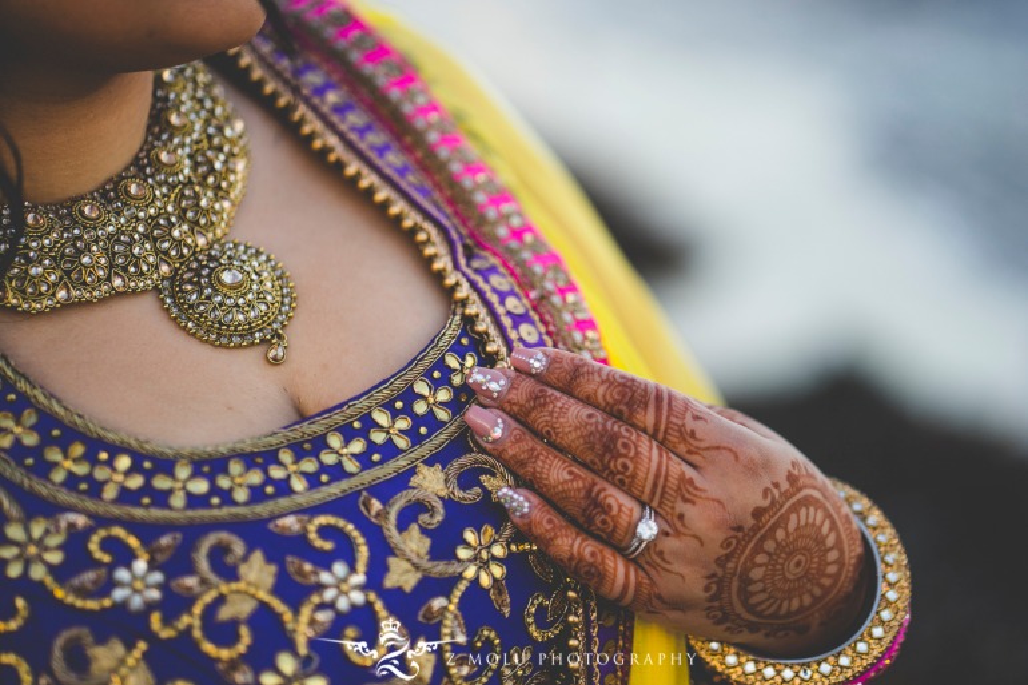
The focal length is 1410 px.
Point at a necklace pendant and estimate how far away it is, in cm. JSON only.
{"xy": [232, 298], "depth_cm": 54.8}
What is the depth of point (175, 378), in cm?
52.8
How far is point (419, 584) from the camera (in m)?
0.512
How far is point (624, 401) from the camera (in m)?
0.537
